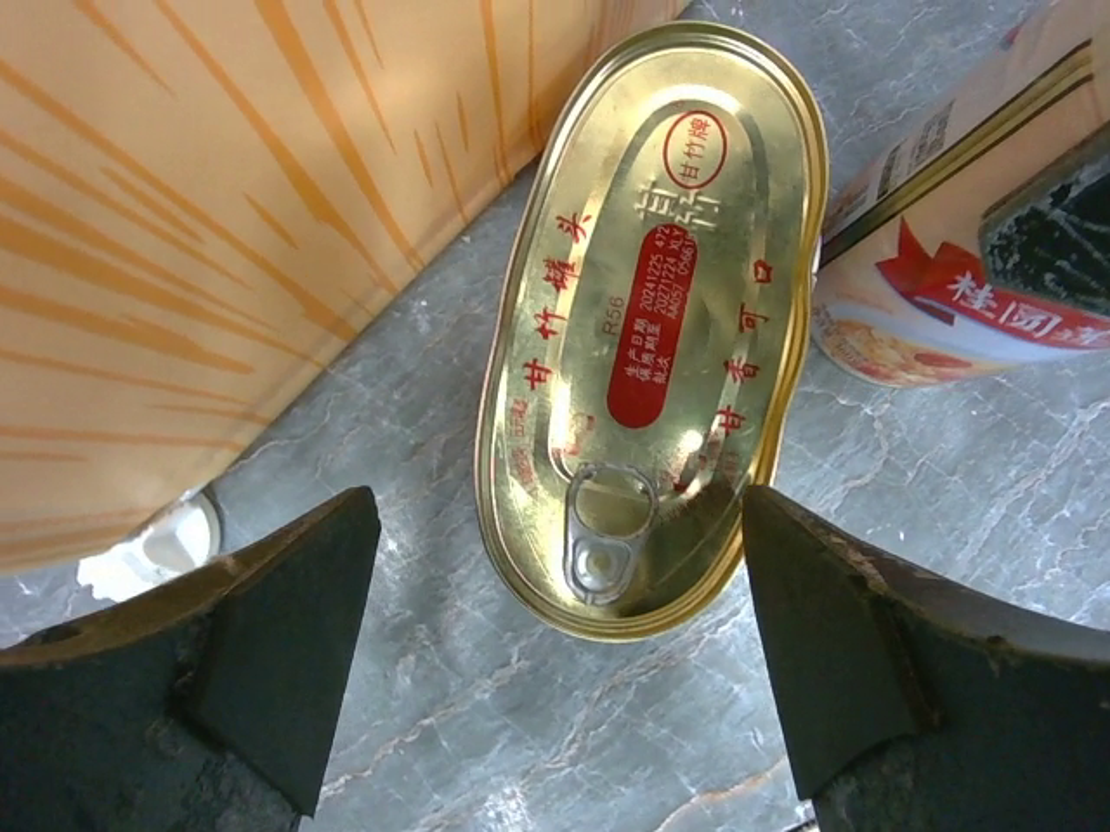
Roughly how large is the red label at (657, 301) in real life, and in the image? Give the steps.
Actual size ≈ 5.0 cm
Edge pixels: (629, 427), (675, 226)
Apparent size = √((675 − 629)² + (427 − 226)²) = 206 px
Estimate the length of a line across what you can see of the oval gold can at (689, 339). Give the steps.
Actual size ≈ 7.2 cm
Edge pixels: (501, 300), (802, 363)
Apparent size = √((802 − 501)² + (363 − 300)²) = 308 px
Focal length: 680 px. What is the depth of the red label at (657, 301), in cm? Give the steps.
Depth = focal length × actual size / apparent size = 680 × 5.0 / 206 = 16.5 cm
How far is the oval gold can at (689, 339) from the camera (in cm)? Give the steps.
Depth = focal length × actual size / apparent size = 680 × 7.2 / 308 = 15.9 cm
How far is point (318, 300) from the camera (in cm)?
15.4
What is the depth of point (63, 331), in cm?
9.5
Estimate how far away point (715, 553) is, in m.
0.155
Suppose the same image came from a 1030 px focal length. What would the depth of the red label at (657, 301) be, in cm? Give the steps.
Depth = focal length × actual size / apparent size = 1030 × 5.0 / 206 = 25.0 cm
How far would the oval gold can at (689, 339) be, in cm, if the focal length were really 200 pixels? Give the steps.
Depth = focal length × actual size / apparent size = 200 × 7.2 / 308 = 4.7 cm
